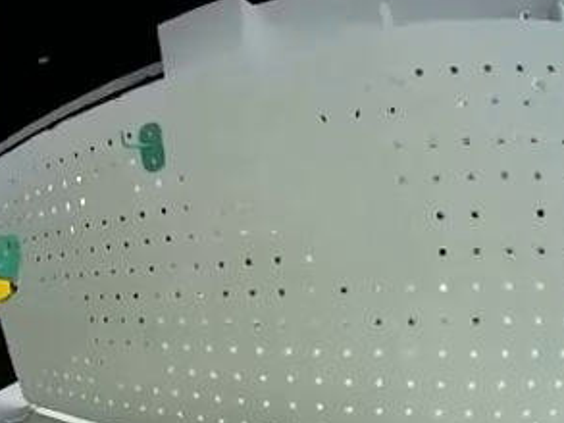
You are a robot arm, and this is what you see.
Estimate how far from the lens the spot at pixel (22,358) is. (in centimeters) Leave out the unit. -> 47
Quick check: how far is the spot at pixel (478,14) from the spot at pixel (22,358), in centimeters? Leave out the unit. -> 300
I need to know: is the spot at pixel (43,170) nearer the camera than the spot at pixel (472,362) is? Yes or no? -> no
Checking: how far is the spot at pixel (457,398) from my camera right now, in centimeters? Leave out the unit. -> 28
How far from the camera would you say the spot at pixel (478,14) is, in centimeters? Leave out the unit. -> 233
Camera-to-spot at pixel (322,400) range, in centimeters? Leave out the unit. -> 32
